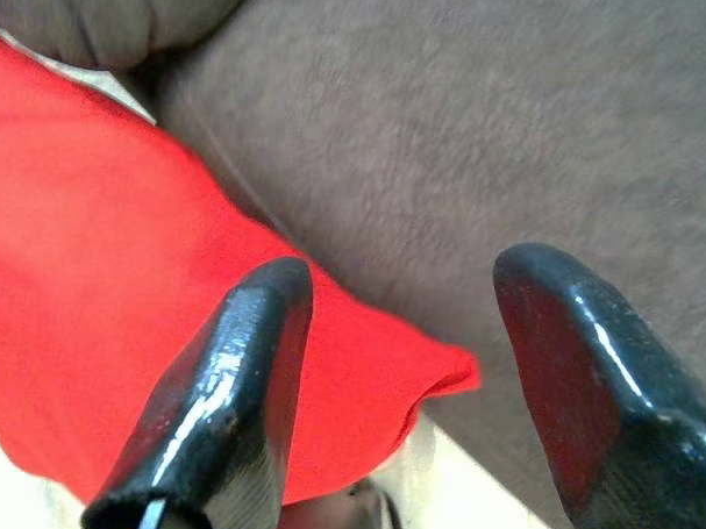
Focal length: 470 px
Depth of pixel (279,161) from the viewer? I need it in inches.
About 7.6 in
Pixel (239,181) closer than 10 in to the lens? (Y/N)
Y
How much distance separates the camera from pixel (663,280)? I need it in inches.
About 5.6 in
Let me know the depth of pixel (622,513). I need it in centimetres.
About 6.0 cm
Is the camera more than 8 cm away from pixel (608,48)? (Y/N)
Y
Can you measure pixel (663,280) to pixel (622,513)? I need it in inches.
About 4.2 in
